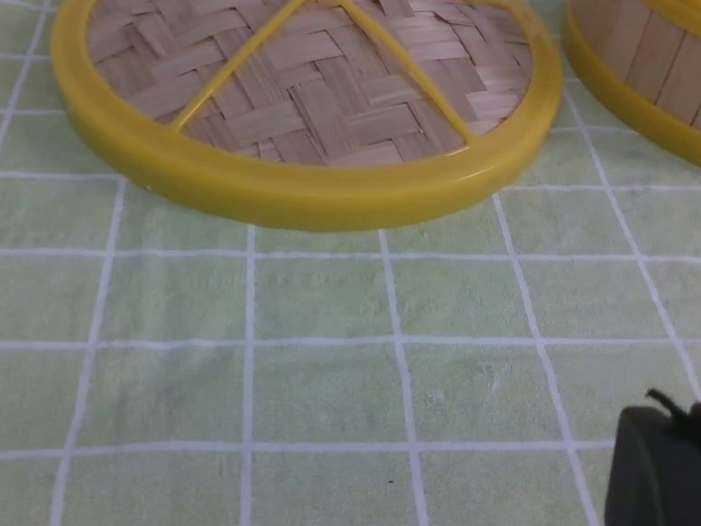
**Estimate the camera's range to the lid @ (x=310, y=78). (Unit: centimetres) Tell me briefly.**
In this image, the depth of the lid @ (x=310, y=78) is roughly 31.1 centimetres.

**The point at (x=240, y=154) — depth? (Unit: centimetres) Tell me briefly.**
The depth of the point at (x=240, y=154) is 29.1 centimetres.

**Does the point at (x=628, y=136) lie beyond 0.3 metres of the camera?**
Yep.

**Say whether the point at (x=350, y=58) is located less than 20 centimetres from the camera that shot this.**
Nope.

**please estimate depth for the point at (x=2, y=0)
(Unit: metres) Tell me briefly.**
In camera coordinates, the point at (x=2, y=0) has a depth of 0.383 metres.

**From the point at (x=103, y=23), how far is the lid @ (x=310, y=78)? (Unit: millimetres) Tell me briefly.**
The point at (x=103, y=23) and the lid @ (x=310, y=78) are 94 millimetres apart.

